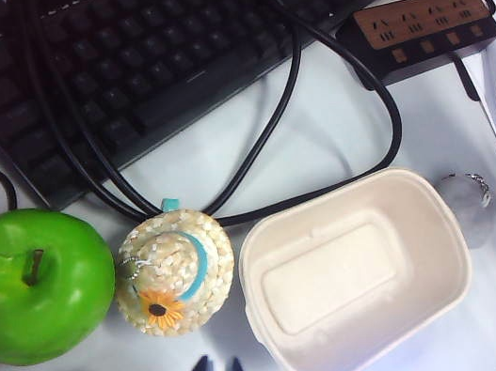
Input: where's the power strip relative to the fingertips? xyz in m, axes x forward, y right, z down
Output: (0.343, 0.170, -0.212)
